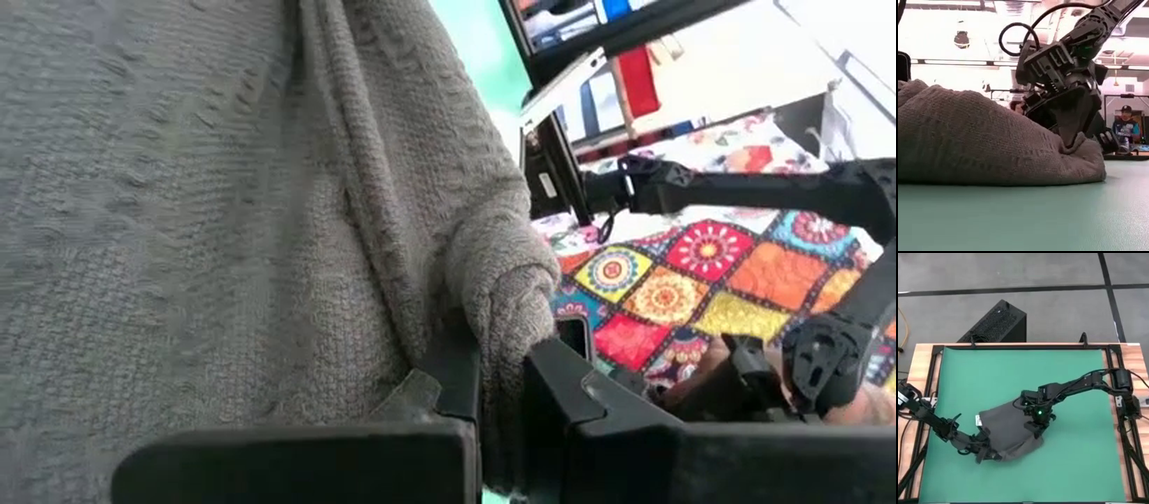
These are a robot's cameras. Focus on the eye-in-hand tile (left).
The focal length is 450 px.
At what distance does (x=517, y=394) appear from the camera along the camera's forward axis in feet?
0.265

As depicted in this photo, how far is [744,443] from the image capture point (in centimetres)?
3.5

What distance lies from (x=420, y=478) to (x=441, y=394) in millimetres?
30

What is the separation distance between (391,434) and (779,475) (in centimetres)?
3.1

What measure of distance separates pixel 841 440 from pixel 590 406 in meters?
0.031

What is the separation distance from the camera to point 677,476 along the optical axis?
0.036 meters

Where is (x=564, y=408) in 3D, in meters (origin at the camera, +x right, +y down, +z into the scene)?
(0.016, 0.021, 0.062)

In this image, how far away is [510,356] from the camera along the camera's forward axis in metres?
0.083

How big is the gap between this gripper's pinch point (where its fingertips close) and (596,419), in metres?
0.051

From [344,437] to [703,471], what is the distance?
0.094 ft

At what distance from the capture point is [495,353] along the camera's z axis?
83mm

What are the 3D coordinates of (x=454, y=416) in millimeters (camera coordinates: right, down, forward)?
(0, 22, 61)

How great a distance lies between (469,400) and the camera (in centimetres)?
6.4

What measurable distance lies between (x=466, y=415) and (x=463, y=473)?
2.5cm

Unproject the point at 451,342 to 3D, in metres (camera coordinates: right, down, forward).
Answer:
(0.000, 0.017, 0.087)

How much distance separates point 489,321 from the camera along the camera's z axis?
8.7 centimetres

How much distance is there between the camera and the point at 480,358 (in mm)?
81

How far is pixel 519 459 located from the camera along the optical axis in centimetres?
8.1
